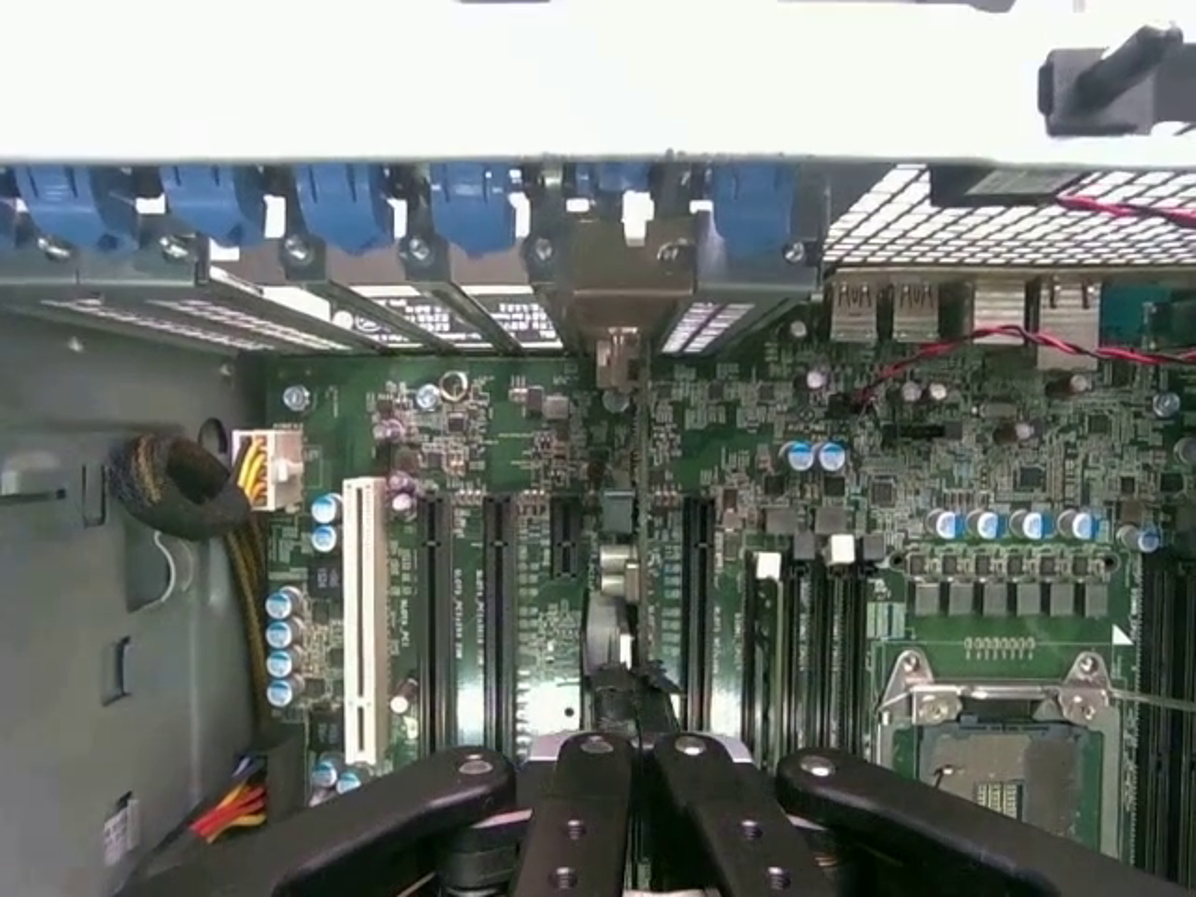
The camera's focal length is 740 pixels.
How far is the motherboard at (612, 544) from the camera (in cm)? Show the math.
Physical size ~ 27.5 cm
Edge pixels: (272, 520), (1148, 582)
Size in the image = sqrt((1148 - 272)**2 + (582 - 520)**2) = 878 px
Depth = focal length * physical size / size in the image = 740 * 27.5 / 878 = 23.2 cm
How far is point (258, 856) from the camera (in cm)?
7.9
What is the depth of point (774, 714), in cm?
22.9
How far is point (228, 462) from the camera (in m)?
0.22
